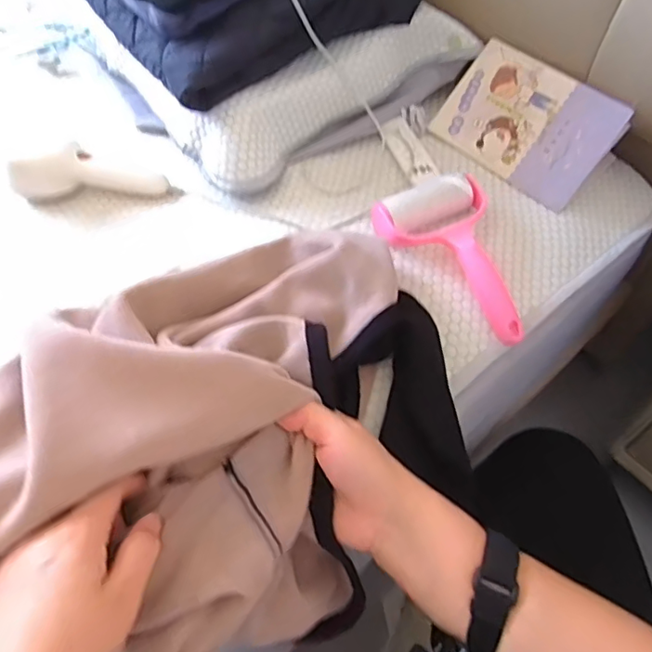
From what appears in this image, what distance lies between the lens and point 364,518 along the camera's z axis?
0.395 meters

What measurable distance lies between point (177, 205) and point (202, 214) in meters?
0.033

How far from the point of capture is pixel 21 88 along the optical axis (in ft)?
2.489

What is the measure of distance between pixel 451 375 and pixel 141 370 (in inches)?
10.69

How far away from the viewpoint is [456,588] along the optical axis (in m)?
0.369

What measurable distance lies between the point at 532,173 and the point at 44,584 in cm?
57.6

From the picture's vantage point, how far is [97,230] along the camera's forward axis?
610mm

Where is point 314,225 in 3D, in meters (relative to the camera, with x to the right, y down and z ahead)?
(-0.011, -0.112, 0.598)

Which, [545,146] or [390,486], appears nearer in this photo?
[390,486]

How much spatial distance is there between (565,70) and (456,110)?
0.136 m

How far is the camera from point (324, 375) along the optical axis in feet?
1.375

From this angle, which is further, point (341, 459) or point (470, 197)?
point (470, 197)

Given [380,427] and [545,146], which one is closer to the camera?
[380,427]

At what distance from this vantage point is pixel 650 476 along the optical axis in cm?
79.0

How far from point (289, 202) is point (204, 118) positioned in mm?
131

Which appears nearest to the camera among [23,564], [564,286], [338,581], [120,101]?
[23,564]

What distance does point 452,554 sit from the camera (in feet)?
1.226

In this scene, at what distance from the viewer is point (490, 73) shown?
25.16 inches

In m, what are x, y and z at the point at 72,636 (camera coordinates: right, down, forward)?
(-0.120, 0.147, 0.307)

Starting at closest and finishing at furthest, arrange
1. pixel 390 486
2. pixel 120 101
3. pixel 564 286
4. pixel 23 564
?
1. pixel 23 564
2. pixel 390 486
3. pixel 564 286
4. pixel 120 101

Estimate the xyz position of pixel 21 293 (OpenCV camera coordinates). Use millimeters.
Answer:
(-294, -37, 573)

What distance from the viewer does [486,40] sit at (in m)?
0.646

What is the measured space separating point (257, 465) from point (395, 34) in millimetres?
520
